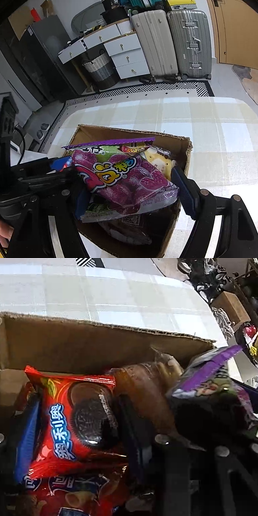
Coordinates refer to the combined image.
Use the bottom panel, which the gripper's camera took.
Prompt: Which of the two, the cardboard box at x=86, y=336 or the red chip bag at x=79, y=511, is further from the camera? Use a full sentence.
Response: Of the pair the cardboard box at x=86, y=336 and the red chip bag at x=79, y=511, the one farther out is the cardboard box.

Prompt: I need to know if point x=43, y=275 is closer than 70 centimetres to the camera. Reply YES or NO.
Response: YES

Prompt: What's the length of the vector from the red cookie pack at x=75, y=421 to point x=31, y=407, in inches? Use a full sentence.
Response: The Euclidean distance from the red cookie pack at x=75, y=421 to point x=31, y=407 measures 0.9 inches.

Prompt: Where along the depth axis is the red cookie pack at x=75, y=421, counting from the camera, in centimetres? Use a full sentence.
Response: From the viewpoint of this photo, the red cookie pack at x=75, y=421 is 10.3 centimetres away.

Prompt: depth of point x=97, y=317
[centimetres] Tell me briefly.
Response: The depth of point x=97, y=317 is 30.4 centimetres.

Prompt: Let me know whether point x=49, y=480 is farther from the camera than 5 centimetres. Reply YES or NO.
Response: YES

